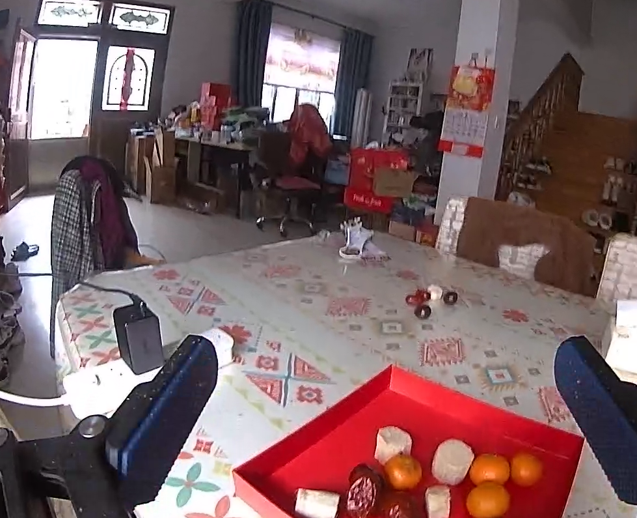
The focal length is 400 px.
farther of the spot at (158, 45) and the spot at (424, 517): The spot at (158, 45).
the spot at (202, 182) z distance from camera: 14.3 ft.
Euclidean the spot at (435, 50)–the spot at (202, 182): 15.3 ft.
